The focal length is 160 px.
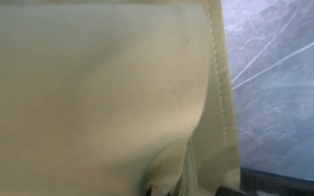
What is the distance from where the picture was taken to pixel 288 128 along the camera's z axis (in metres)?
0.105

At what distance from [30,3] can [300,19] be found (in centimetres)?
15.8

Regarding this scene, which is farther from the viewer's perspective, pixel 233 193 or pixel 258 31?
pixel 258 31

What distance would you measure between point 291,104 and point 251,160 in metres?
0.044

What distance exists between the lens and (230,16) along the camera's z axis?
9.8 cm

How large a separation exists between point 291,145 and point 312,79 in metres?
0.044

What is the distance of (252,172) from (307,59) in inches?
3.06

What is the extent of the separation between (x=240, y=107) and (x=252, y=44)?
0.123ft

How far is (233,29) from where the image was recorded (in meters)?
0.099

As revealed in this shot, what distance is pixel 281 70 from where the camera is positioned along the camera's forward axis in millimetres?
102

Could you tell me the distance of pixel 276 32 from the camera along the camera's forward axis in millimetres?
101

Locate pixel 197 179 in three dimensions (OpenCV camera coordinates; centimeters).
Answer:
(2.5, 4.7, 9.3)

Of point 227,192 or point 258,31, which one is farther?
point 258,31

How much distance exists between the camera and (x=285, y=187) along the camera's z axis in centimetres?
8.1

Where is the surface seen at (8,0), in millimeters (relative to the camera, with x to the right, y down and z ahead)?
(-77, -47, 85)

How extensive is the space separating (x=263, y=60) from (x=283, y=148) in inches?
2.29

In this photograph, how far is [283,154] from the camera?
0.345 ft

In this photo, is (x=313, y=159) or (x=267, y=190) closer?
(x=267, y=190)

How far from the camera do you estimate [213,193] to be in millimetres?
94

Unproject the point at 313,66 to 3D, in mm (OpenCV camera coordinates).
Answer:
(103, -19, 104)

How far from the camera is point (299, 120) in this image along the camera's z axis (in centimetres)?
10.5
